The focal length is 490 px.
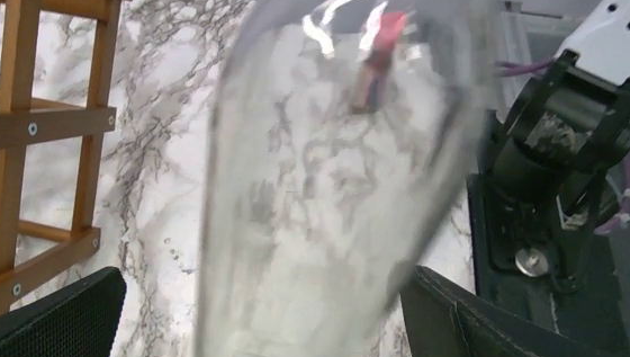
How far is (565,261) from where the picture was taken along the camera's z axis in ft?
1.449

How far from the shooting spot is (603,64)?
1.208 ft

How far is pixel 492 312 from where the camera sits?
105mm

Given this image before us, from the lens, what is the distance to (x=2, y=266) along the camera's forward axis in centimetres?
29.4

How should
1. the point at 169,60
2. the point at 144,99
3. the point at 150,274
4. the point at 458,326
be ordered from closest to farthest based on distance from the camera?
the point at 458,326
the point at 150,274
the point at 144,99
the point at 169,60

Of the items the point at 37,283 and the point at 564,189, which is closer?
the point at 37,283

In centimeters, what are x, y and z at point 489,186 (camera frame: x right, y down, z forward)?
(16.9, 0.8, 48.6)

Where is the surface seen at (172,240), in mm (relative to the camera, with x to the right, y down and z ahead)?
(-127, 55, 423)

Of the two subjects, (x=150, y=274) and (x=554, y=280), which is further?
(x=554, y=280)

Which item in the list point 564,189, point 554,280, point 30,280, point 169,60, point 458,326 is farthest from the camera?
point 169,60

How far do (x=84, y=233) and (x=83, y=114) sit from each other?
10.4cm

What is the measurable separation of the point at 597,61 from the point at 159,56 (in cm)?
43.7

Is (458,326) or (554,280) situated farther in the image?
(554,280)

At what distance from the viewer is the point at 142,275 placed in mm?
400

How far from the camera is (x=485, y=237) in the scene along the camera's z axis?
457mm

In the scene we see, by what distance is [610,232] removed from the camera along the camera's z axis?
47.4cm

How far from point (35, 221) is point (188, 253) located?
0.143 meters

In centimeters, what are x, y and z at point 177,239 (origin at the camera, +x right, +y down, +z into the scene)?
(-12.3, 5.4, 42.4)

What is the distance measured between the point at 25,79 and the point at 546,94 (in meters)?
0.363

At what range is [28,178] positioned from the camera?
447mm

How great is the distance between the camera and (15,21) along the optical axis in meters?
0.274

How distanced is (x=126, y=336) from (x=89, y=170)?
0.137 m

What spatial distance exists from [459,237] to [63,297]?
401mm
